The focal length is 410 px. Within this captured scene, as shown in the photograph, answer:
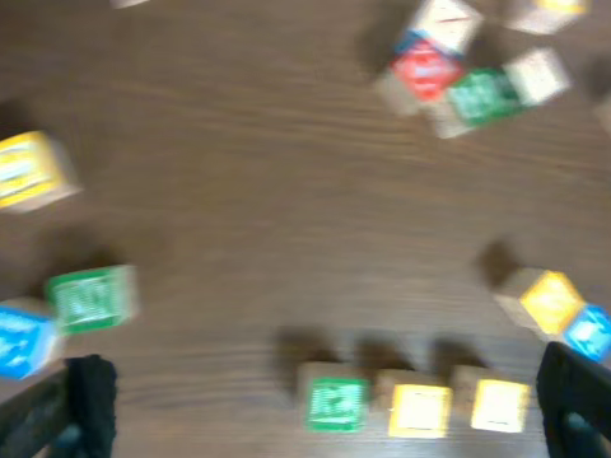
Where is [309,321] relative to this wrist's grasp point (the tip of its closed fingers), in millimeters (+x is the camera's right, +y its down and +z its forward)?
(2, 25, 168)

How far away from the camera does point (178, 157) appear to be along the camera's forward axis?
0.252 meters

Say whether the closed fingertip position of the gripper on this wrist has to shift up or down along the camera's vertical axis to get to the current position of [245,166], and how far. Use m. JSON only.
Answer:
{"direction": "up", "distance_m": 0.073}

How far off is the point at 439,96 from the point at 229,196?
148mm

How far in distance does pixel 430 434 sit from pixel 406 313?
2.90 inches

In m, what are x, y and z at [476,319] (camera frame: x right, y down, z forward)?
(0.119, 0.063, 0.284)

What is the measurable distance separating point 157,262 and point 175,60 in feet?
0.406

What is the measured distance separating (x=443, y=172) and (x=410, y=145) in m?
0.030

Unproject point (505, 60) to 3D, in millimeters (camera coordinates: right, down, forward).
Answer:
(145, -122, 295)

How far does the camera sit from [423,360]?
27.6cm

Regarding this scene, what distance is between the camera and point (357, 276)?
27.0cm

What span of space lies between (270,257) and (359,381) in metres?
0.091

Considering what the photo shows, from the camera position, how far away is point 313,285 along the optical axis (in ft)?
0.869

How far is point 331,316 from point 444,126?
0.484 feet

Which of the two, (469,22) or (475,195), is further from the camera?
(475,195)

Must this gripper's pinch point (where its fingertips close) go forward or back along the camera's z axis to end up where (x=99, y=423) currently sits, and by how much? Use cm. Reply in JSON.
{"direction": "back", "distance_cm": 2.3}

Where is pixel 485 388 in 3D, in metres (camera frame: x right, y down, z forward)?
(0.111, 0.098, 0.250)

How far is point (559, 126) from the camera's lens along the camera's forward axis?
0.301 meters

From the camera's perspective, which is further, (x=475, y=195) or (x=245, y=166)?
(x=475, y=195)

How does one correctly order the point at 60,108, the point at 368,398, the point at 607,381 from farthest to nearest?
the point at 368,398, the point at 60,108, the point at 607,381

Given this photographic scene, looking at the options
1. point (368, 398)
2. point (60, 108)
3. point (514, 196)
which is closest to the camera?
point (60, 108)

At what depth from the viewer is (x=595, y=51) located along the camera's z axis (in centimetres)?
30.9

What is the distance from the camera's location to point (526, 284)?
0.884 feet

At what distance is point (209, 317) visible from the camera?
0.829 feet

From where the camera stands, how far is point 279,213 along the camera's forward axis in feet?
0.860

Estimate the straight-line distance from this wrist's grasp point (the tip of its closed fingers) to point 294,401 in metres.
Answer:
0.182
